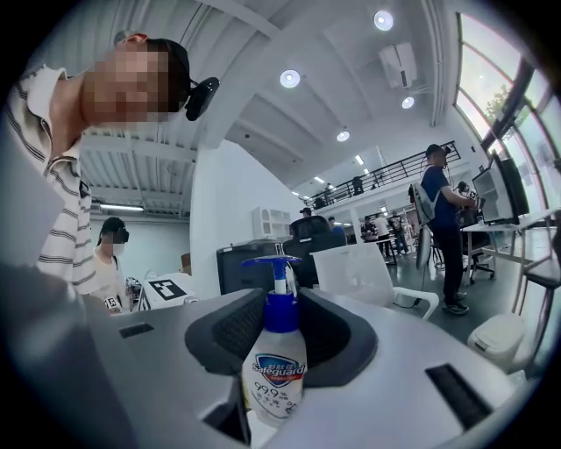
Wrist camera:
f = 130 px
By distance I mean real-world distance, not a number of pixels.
As the crow flies, the spot at pixel 292,141 to the spot at pixel 353,188 is 352 centimeters.
The spot at pixel 311,242 and the spot at pixel 344,201 are 511 centimeters apart.
The picture puts the spot at pixel 311,242 at a depth of 92 centimeters.
The camera is separated from the spot at pixel 362,144 by 463 centimeters.
Along the camera's viewing axis, the spot at pixel 288,122 is 466 centimeters out.
Straight-line distance, the spot at pixel 212,291 to the spot at pixel 288,122: 604 centimeters.
